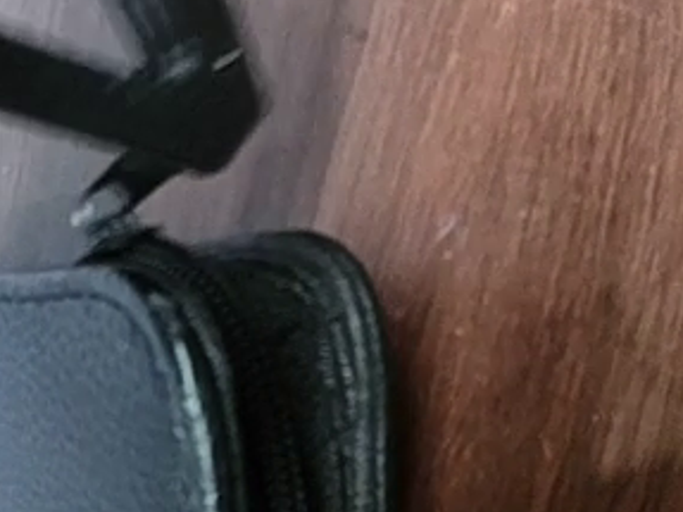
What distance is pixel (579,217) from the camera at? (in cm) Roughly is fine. 12 cm
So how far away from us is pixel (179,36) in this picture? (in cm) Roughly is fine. 10 cm
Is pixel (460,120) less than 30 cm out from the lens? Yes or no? Yes
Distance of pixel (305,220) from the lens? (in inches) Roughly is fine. 6 in
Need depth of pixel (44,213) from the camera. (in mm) 211 mm
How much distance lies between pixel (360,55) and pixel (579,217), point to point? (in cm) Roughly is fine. 5 cm
